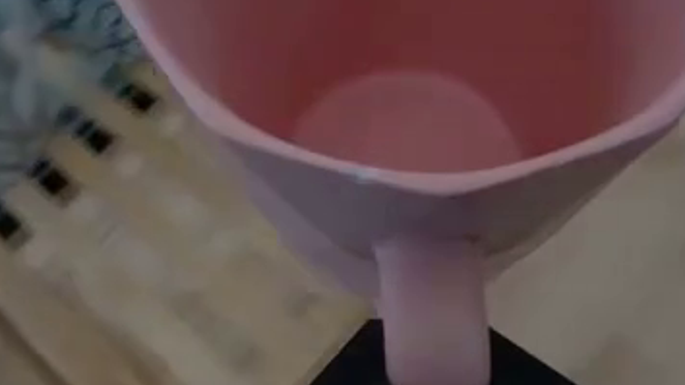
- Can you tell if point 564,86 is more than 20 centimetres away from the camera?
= no
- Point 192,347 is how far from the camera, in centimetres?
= 23.3
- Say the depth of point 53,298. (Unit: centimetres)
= 25.6
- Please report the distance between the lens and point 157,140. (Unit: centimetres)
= 28.8
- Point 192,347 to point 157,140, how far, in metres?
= 0.101
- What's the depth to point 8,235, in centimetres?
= 27.8
